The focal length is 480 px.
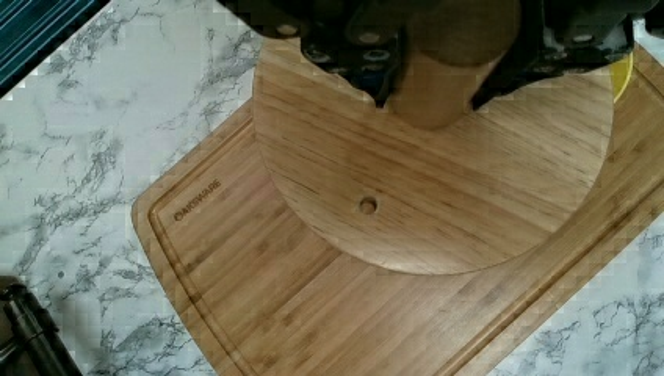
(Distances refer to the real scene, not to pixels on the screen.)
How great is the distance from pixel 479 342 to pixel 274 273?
6.58 inches

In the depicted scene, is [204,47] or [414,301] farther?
[204,47]

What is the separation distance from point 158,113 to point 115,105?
0.05m

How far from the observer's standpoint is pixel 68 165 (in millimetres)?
467

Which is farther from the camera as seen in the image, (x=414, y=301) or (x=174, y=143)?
(x=174, y=143)

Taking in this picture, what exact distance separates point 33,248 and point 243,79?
0.826 ft

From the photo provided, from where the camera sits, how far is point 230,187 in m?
0.42

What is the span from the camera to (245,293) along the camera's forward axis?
396 millimetres

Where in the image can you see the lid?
(437, 188)

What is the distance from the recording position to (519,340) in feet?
1.20

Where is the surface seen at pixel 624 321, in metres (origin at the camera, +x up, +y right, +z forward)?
(-0.104, 0.213, 0.362)

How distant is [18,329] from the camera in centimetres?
35.0

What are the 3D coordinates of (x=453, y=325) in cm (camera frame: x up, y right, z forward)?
(-10.7, 8.6, 36.4)

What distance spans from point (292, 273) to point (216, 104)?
0.18 metres

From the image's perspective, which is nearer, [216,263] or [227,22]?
[216,263]

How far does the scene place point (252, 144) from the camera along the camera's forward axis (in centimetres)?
42.5

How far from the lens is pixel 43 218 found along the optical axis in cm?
45.8

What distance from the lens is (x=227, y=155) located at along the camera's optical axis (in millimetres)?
427

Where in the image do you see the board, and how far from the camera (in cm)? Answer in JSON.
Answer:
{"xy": [313, 312], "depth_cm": 38.2}
